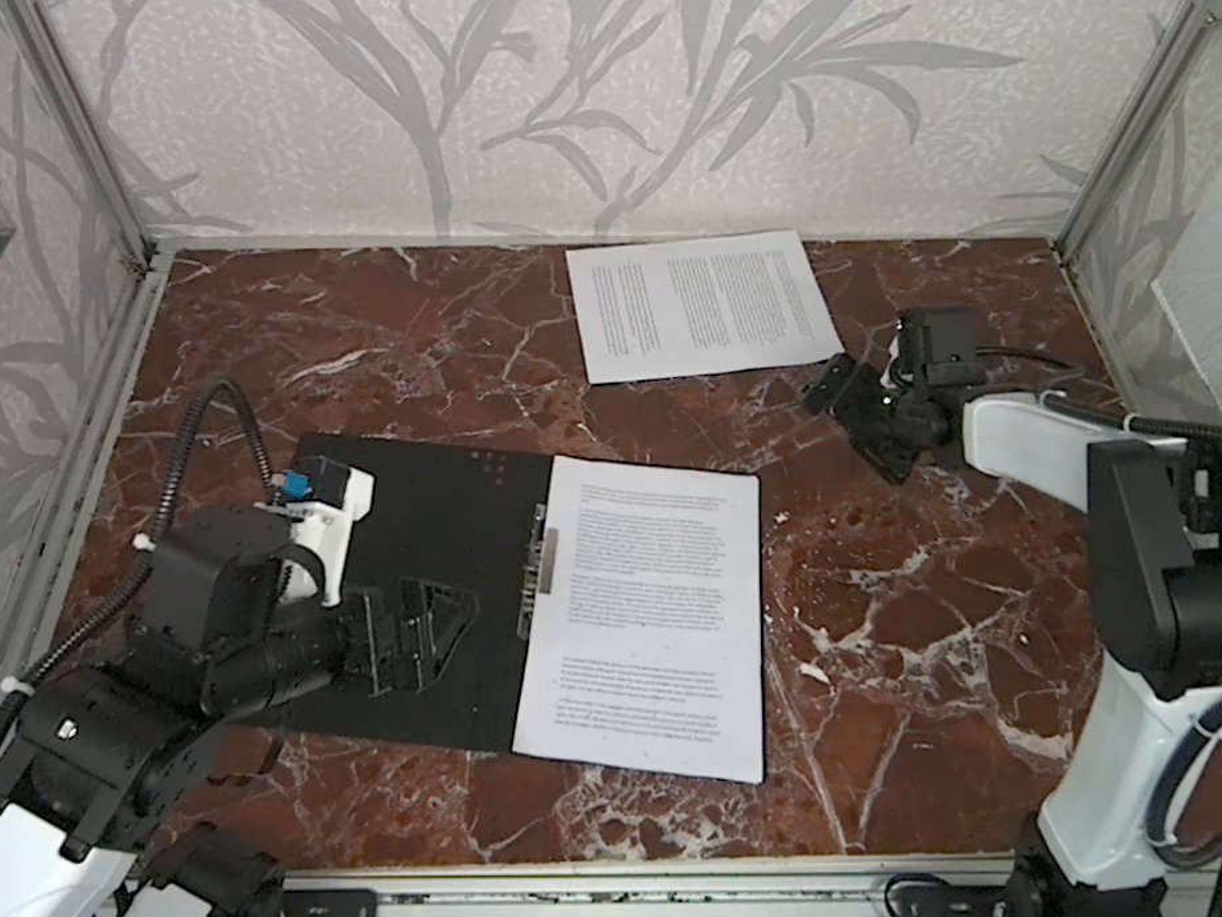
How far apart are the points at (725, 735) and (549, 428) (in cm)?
36.1
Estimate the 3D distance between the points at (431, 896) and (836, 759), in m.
0.358
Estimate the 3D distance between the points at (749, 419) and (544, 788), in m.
0.440
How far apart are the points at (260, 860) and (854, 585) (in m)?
0.579
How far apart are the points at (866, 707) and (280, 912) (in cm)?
51.3
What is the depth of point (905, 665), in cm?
90.2
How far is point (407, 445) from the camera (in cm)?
106.1
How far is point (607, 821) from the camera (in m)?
0.815
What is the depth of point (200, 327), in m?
1.166
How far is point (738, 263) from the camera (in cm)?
122.6
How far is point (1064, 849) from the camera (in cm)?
65.4
